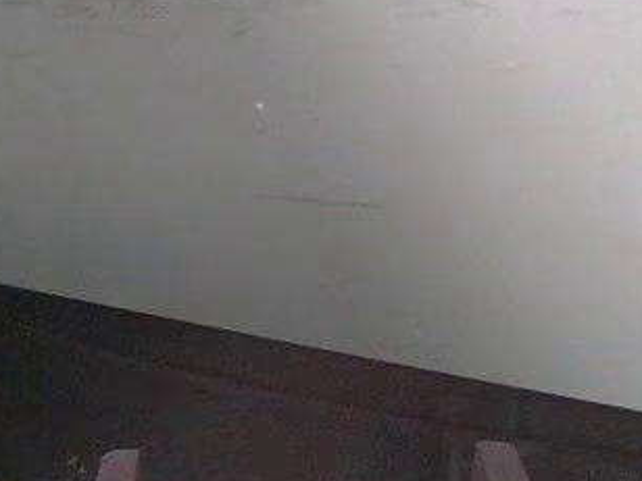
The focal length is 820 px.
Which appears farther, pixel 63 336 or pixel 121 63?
pixel 121 63

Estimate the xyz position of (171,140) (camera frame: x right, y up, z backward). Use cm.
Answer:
(-14.6, 9.8, -79.1)

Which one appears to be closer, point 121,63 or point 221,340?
point 221,340

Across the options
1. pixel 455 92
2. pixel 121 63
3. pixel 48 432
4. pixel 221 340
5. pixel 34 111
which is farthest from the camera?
pixel 34 111

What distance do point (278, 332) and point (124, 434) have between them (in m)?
0.453

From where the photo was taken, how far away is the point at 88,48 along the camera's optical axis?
0.782 m

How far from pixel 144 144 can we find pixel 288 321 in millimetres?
229

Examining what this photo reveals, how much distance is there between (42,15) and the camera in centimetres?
78.5

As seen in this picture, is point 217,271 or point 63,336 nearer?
point 63,336

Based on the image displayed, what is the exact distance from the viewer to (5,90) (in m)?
0.845

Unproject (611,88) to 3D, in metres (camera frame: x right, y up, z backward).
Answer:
(0.216, 0.115, -0.624)

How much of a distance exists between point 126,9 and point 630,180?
46.4cm

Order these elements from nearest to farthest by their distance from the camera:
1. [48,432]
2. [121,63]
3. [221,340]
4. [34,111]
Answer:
1. [48,432]
2. [221,340]
3. [121,63]
4. [34,111]

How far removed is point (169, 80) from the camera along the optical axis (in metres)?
0.762

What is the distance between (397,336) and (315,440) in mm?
413

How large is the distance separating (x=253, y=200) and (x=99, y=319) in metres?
0.321

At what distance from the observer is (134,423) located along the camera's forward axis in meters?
0.401

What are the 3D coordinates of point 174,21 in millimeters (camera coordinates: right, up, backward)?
(-135, 201, -734)

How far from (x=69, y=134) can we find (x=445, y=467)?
1.971 feet

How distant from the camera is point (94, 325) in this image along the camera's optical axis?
18.89 inches

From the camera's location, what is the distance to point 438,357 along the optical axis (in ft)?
2.587

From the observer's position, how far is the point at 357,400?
0.413 metres

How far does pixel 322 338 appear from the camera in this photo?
829mm
